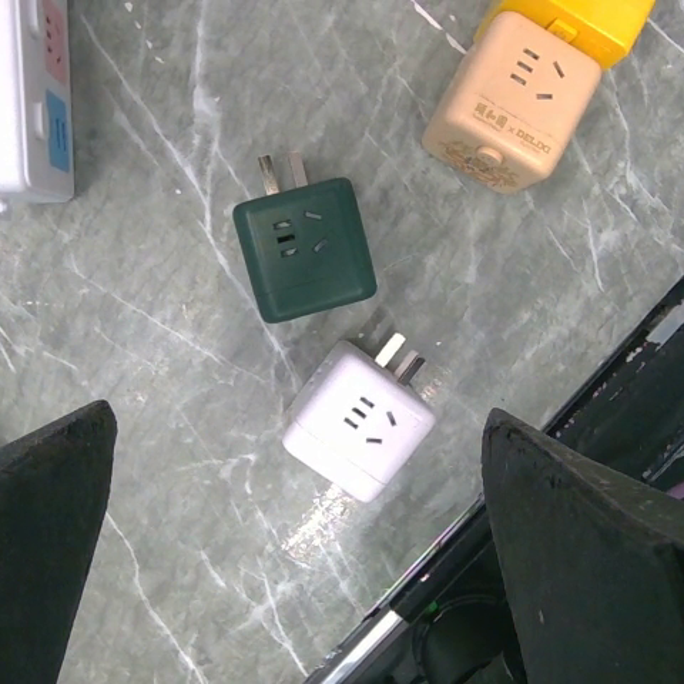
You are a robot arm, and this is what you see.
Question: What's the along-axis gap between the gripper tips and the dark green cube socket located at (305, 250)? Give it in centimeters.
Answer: 13.0 centimeters

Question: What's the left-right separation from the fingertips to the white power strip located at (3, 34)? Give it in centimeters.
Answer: left 12.3 centimeters

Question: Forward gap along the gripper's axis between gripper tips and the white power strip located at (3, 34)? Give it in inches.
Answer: 6.5 inches

